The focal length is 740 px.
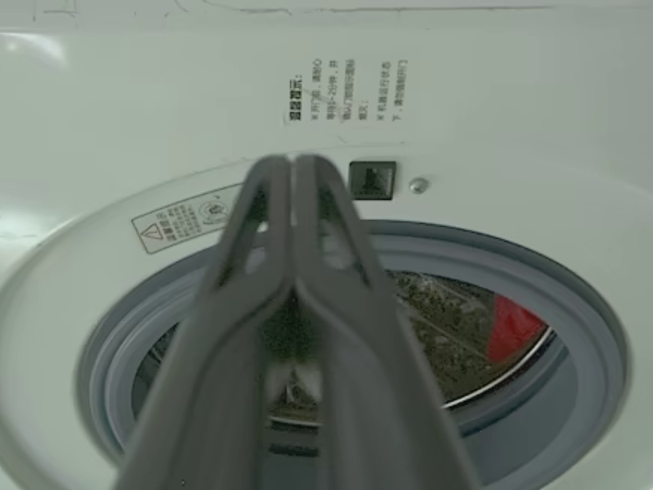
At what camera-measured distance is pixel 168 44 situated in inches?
10.83

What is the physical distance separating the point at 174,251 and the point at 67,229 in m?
0.059

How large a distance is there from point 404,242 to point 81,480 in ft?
1.043

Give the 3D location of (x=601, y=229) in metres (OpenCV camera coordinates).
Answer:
(0.140, -0.009, 0.387)

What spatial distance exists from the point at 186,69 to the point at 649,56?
0.184m

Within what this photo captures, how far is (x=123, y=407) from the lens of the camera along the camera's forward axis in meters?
0.478

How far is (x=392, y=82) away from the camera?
294 mm

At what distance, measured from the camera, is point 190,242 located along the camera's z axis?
38.2cm

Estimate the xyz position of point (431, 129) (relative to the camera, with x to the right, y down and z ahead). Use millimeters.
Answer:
(44, -49, 311)

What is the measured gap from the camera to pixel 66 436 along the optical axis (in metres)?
0.505

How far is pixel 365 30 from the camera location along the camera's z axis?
0.276 metres

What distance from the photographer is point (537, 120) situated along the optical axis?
1.021ft

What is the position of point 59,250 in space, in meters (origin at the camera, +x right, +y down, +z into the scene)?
(-0.137, 0.002, 0.374)

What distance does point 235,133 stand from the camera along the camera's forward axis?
1.007 feet

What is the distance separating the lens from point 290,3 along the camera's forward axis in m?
0.277

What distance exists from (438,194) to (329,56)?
109 mm
